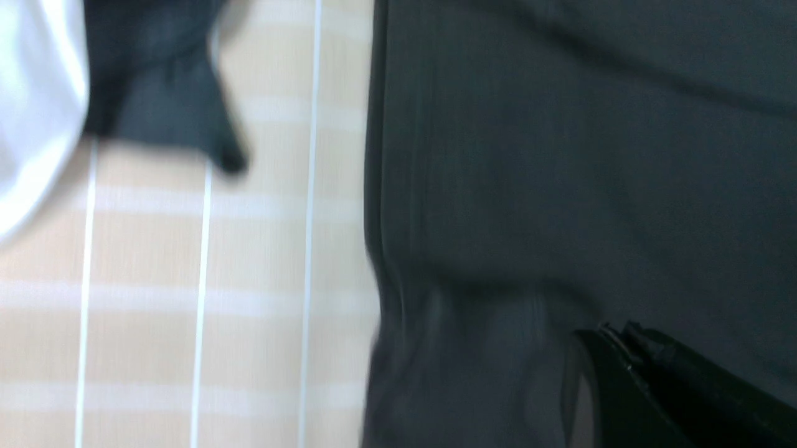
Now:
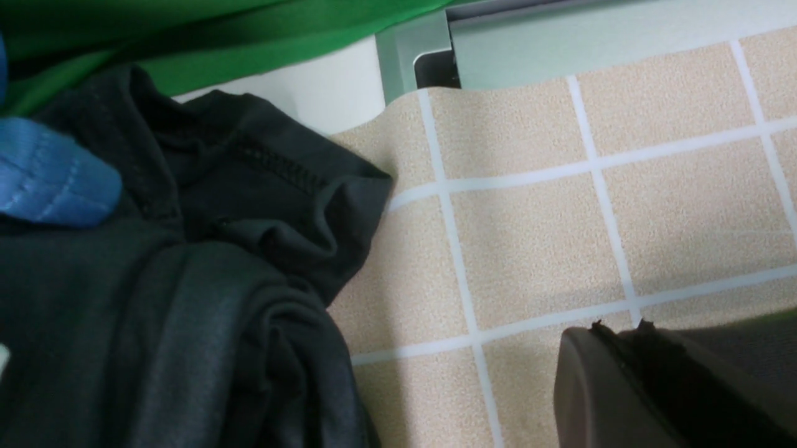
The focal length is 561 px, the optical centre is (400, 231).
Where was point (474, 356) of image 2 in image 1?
out of view
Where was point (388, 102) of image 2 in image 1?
out of view
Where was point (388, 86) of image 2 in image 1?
out of view
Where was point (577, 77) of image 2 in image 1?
out of view
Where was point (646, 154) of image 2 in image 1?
out of view
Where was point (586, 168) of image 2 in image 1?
out of view
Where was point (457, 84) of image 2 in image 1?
out of view
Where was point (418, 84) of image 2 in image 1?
out of view
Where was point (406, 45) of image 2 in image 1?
out of view
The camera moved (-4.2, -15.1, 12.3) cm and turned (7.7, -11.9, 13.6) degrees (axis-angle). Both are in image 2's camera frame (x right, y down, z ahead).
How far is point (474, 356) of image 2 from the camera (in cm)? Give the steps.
Match in image 1: out of view, so can't triangulate
Depth ≈ 15.5 cm
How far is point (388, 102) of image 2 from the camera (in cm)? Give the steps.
Match in image 1: out of view, so can't triangulate
Depth ≈ 16.7 cm
